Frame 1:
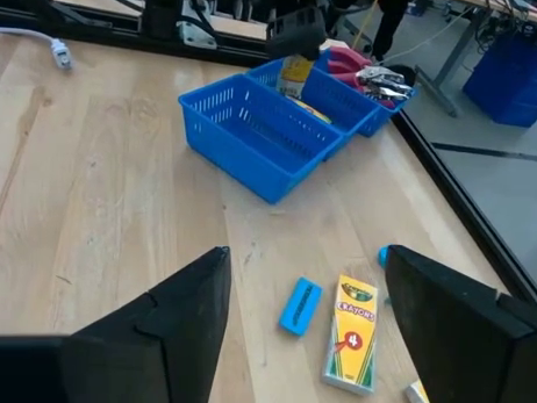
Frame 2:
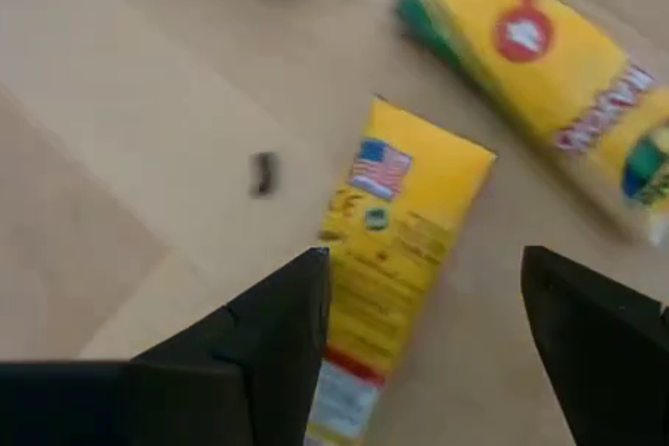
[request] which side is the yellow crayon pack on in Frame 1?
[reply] right
